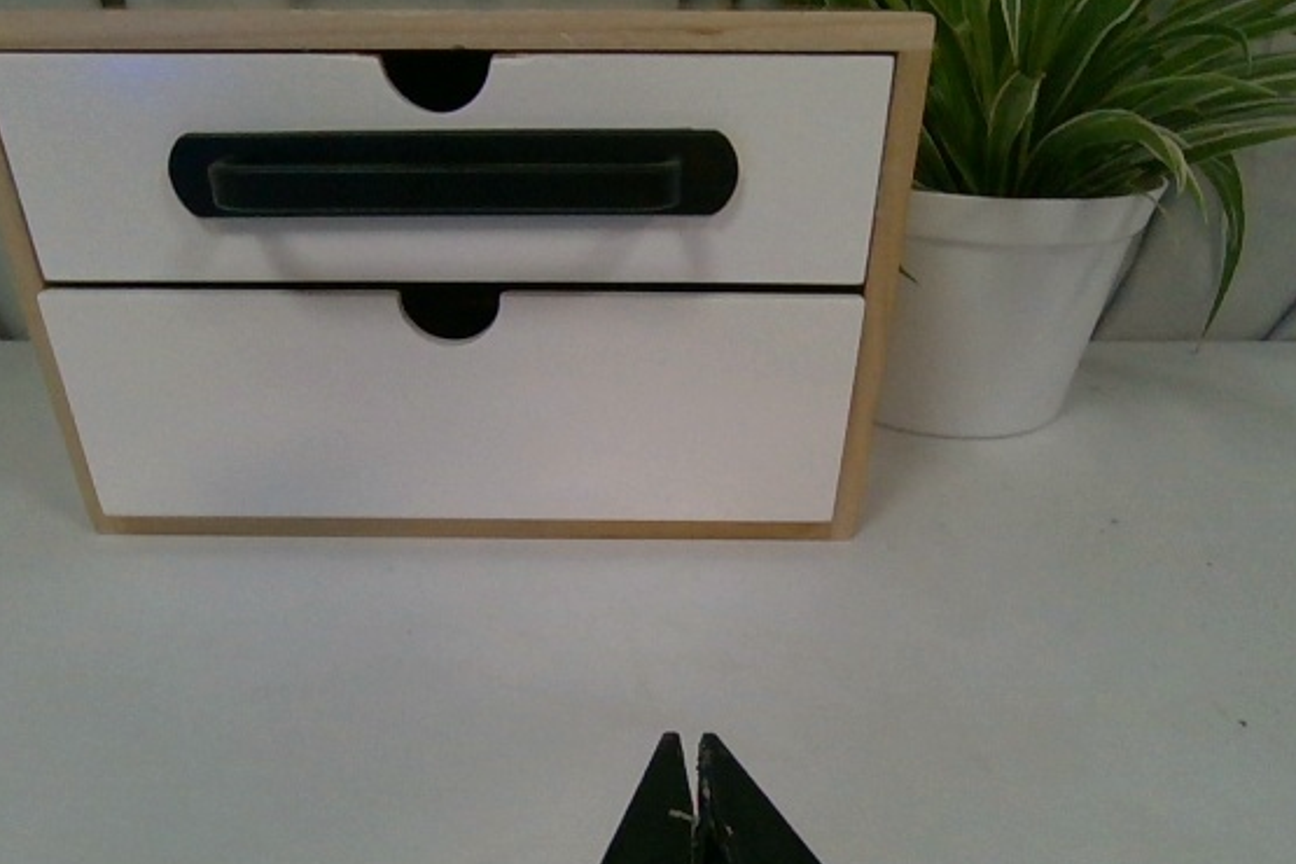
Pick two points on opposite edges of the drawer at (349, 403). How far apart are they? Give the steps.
Actual span: about 32.2 cm
Edge pixels: (67, 401), (845, 407)
Span in the image = sqrt((845 - 67)^2 + (407 - 401)^2) = 778 px
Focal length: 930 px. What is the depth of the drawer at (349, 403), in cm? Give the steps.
Depth = focal length * actual span / span in the image = 930 * 32.2 / 778 = 38.5 cm
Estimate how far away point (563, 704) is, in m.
0.33
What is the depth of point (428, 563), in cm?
40.6
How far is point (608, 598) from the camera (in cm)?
38.5
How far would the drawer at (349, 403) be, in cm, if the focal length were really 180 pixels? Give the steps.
Depth = focal length * actual span / span in the image = 180 * 32.2 / 778 = 7.4 cm
